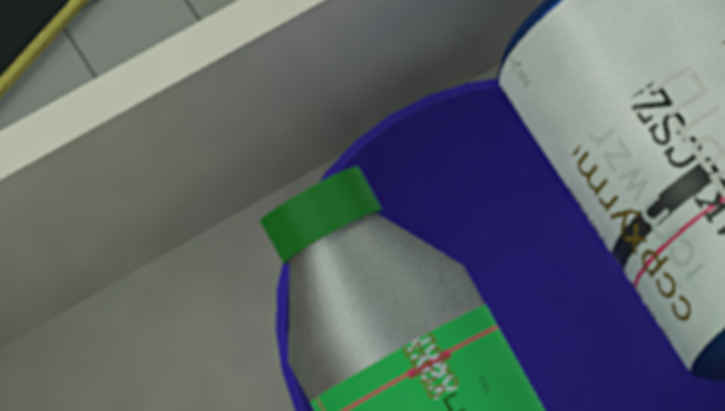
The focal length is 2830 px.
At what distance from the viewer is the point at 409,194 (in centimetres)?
86.8

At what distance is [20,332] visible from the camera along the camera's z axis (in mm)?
875

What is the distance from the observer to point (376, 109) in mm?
878

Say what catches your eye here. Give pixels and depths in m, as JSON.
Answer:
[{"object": "can", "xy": [702, 153], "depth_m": 0.763}, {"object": "bottle", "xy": [427, 408], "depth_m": 0.722}]

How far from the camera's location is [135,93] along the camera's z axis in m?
0.777
